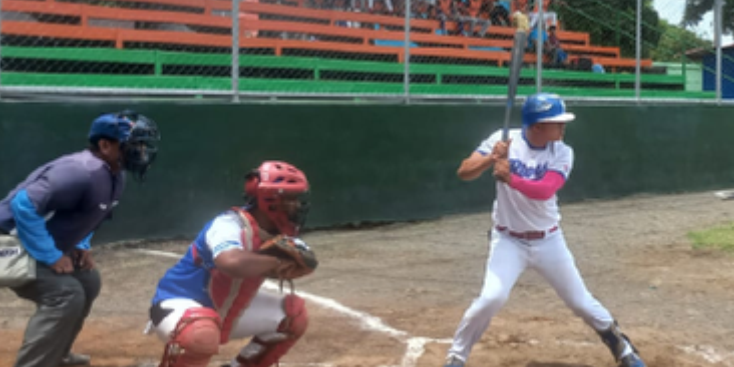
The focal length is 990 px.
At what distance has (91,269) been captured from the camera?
576 cm

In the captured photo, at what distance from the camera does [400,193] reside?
13.5m

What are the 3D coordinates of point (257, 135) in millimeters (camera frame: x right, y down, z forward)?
(-1260, -578, 11982)

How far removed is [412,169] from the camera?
13633 millimetres

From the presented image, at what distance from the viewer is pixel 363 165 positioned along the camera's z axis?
13097mm

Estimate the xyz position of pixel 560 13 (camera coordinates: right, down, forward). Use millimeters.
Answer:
(3593, -3172, 17979)

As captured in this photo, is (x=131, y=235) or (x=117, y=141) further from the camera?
(x=131, y=235)

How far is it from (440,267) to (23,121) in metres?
4.29

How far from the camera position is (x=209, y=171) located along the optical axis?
38.0 ft

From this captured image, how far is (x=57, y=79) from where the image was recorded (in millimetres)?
10659

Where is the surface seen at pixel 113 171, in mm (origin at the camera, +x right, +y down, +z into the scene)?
(-1326, -73, 5530)

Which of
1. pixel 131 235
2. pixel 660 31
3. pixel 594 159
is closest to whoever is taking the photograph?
pixel 131 235

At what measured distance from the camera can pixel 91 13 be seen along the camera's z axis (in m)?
11.5

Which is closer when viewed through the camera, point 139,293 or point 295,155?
point 139,293

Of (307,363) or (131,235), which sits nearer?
(307,363)

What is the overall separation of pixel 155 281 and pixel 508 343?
3.62m

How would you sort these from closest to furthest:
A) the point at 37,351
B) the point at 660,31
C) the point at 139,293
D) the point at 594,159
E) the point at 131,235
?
the point at 37,351
the point at 139,293
the point at 131,235
the point at 594,159
the point at 660,31

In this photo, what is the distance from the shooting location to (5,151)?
10.0 m

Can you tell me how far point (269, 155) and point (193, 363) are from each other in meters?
7.30

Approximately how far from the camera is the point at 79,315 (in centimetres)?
553

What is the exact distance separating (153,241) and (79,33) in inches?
96.1

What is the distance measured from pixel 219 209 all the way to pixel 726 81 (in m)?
19.3

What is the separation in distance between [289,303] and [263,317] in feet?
0.51
